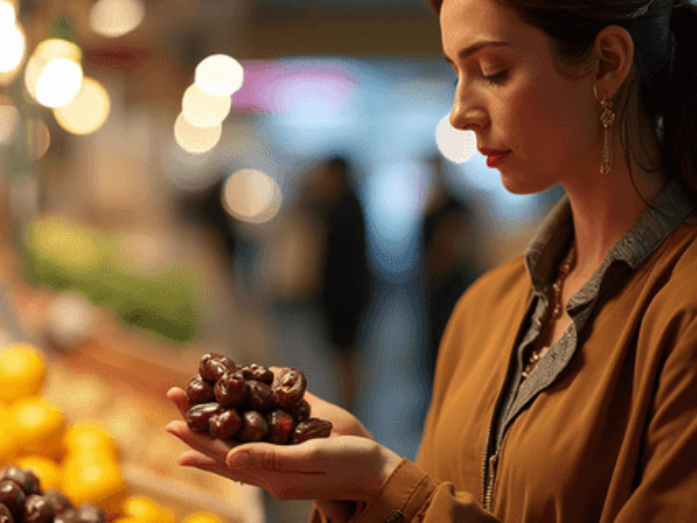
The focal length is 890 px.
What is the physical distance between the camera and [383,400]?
306 inches

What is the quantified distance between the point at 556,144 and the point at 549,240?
311 millimetres

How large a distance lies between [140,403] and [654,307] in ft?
8.69

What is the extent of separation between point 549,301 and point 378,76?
15305 mm

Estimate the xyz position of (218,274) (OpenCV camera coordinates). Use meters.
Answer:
(-1.21, 0.12, 8.15)

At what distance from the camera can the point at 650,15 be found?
1.42 m

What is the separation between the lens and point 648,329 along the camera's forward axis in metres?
1.29

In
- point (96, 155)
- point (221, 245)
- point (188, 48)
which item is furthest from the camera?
point (96, 155)

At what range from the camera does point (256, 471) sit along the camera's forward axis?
1256 mm

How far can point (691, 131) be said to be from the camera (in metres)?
1.46

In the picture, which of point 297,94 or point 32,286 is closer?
point 32,286

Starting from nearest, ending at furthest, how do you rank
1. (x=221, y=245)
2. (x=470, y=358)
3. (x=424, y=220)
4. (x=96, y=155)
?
(x=470, y=358)
(x=424, y=220)
(x=221, y=245)
(x=96, y=155)

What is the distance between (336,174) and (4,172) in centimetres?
259

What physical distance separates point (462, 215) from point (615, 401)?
5.42 metres

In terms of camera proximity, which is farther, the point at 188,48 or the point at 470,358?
the point at 188,48

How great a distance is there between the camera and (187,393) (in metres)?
1.38

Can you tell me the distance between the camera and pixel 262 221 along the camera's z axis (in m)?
20.2

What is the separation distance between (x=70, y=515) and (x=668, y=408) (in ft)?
3.67

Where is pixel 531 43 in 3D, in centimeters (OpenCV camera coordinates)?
(28, -33, 136)

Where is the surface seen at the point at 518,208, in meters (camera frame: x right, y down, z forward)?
(3.58, -1.12, 18.98)

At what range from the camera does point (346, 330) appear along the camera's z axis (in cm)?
654

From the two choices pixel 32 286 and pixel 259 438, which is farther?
pixel 32 286

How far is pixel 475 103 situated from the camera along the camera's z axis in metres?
1.41
